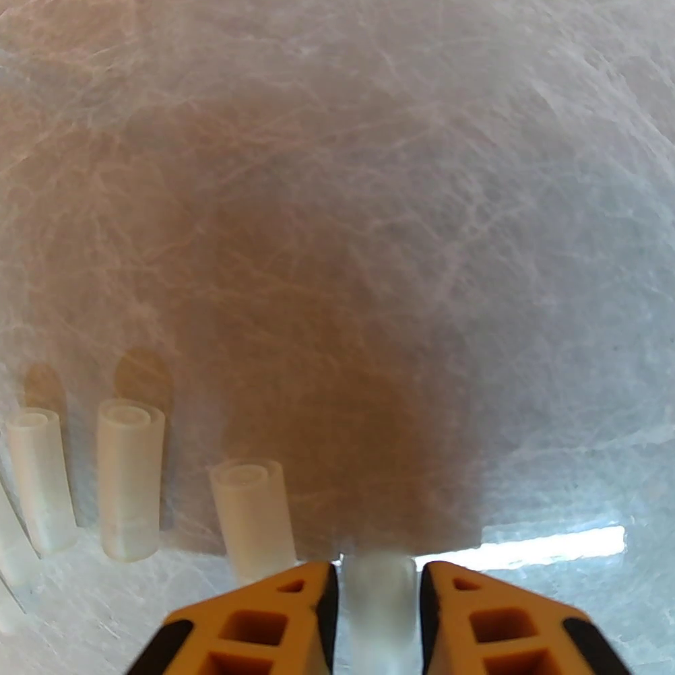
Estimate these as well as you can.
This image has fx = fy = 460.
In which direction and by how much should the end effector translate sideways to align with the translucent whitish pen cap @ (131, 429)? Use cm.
left 4
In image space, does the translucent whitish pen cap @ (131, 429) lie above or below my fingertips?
above
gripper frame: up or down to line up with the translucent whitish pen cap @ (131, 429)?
up
